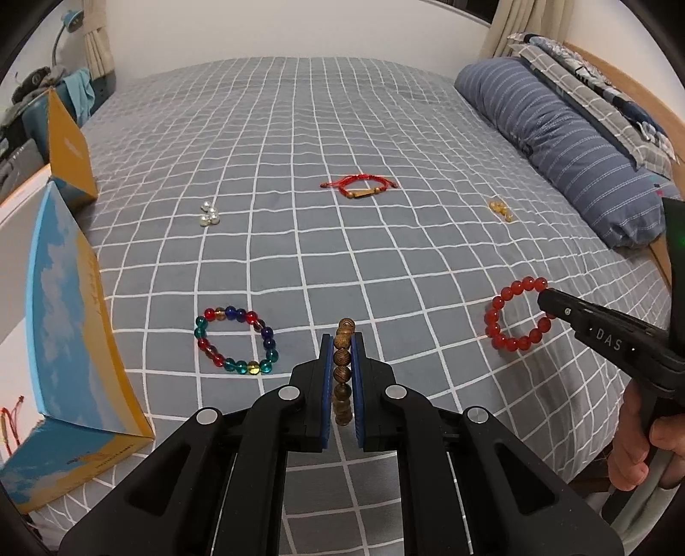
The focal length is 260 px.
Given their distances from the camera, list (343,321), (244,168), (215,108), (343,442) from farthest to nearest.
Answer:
1. (215,108)
2. (244,168)
3. (343,442)
4. (343,321)

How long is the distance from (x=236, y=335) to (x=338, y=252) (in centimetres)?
12.3

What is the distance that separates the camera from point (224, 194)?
0.294 m

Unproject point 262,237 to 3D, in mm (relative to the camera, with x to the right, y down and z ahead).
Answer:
(-79, -45, 257)

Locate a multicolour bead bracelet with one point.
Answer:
(236,338)

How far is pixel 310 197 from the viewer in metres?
0.305

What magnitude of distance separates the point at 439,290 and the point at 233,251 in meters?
0.204

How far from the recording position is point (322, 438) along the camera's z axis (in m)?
0.061

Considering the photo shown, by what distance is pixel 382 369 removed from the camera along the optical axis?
8.9 cm

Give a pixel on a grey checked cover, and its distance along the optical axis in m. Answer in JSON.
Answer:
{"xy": [300, 128], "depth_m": 0.442}

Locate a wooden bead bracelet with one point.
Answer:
(343,364)

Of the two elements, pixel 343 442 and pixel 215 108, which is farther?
pixel 215 108

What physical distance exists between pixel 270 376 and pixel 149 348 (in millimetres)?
108

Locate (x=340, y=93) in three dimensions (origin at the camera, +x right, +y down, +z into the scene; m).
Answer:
(-0.002, -0.536, 0.615)

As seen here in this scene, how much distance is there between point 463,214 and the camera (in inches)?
12.86

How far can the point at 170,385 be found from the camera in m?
0.160

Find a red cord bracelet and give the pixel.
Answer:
(360, 188)

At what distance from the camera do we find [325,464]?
0.150m

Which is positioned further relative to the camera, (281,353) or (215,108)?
(215,108)

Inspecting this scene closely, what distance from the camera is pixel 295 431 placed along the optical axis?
6.2 cm

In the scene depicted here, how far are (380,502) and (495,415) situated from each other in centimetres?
12.0
